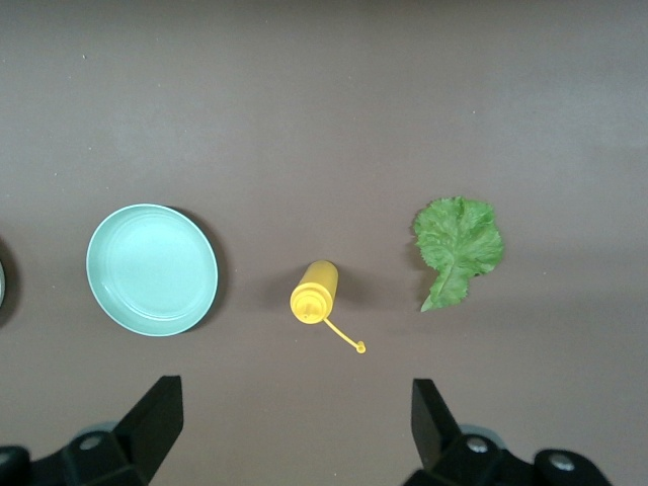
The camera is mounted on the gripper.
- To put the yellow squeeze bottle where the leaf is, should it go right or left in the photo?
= right
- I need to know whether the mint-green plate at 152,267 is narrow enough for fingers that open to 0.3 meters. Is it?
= Yes
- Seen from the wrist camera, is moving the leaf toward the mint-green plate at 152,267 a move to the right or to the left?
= left
